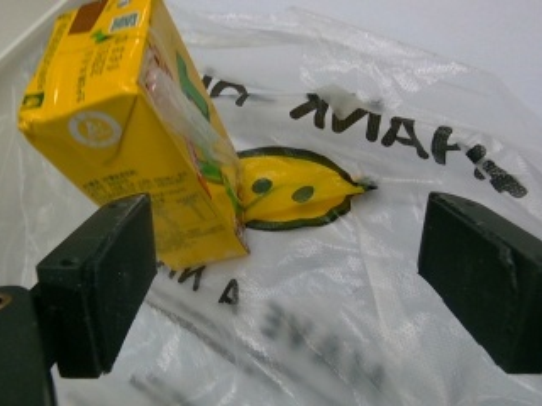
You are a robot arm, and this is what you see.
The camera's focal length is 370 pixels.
Next: the carton at (129, 127) or the bag at (383, 142), which is closer to the camera? The carton
Please report the distance between the lens and pixel (534, 139). [meters] Roughly is fine. 0.16 m
camera to pixel (127, 75) distance pls
[meters] Roughly is fine. 0.10 m
Depth check: which is nearer the camera, pixel (124, 384) or pixel (287, 188)? Pixel (124, 384)
